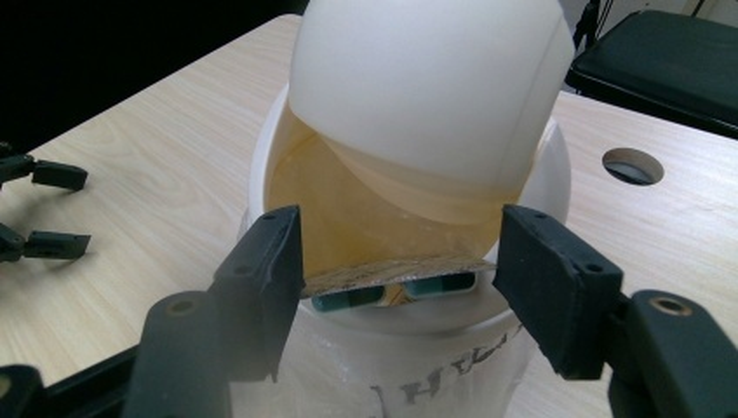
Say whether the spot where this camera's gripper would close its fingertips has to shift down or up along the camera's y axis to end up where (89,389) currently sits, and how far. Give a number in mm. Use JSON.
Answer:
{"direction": "down", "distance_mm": 22}

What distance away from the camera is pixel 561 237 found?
0.078 meters

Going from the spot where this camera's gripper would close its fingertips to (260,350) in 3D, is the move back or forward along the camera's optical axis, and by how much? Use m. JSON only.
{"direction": "back", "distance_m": 0.041}

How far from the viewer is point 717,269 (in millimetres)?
274

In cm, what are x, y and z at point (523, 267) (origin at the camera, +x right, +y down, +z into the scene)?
(3.4, 1.3, 8.4)

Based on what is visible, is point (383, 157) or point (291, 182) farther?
point (291, 182)

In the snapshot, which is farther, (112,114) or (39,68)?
(39,68)

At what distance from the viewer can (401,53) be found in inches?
4.25

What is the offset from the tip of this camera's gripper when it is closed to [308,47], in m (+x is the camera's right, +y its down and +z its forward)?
(-0.029, -0.060, 0.013)

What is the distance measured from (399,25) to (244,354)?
9.3 centimetres

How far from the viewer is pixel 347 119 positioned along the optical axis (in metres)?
0.119

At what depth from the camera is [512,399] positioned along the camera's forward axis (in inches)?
9.07

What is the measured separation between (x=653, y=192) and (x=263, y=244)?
14.37 inches

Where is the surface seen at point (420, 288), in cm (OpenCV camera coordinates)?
(1.3, 2.0, 9.7)

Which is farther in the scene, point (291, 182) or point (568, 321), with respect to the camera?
point (291, 182)

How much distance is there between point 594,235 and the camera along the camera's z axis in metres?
0.301

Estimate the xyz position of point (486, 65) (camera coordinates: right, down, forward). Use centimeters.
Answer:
(3.2, -3.9, 10.2)

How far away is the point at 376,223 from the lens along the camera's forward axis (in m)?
0.240

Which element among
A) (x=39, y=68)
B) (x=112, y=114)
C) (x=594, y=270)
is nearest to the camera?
(x=594, y=270)

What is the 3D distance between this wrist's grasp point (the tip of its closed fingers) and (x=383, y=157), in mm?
23

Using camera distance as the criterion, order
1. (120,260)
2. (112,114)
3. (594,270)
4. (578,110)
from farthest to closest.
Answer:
(112,114), (578,110), (120,260), (594,270)

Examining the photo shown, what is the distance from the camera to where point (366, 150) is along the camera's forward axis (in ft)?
0.391

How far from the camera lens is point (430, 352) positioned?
11.1cm

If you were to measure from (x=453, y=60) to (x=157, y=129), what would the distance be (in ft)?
1.434

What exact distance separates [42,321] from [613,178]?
490 millimetres
